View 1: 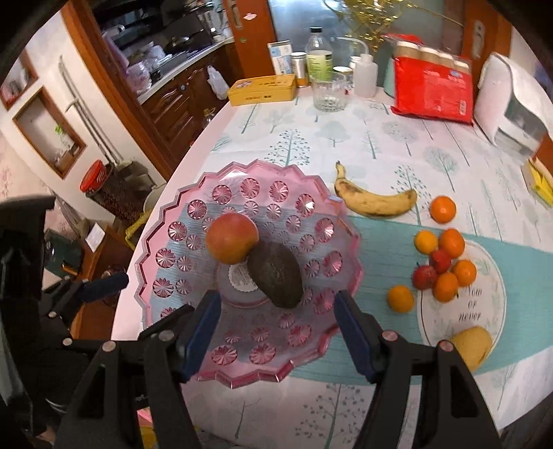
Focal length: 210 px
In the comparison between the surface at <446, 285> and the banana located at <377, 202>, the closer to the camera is the surface at <446, 285>.
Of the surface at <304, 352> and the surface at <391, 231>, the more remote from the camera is the surface at <391, 231>.
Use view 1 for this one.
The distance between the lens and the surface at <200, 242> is 29.7 cm.
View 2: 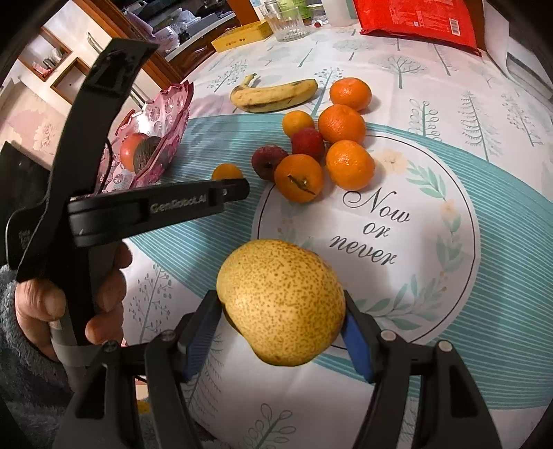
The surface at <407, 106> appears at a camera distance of 17.7 cm.
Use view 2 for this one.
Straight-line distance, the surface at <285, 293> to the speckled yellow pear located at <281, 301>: 0.4 cm.
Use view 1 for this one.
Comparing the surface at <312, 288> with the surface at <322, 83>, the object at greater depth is the surface at <322, 83>.
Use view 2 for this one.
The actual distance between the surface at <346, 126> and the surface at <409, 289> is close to 14.0 cm.
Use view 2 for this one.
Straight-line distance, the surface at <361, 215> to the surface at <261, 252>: 10.5 cm.
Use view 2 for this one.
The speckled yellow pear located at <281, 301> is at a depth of 8.0 cm.
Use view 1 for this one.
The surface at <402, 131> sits 37.3 cm from the camera.
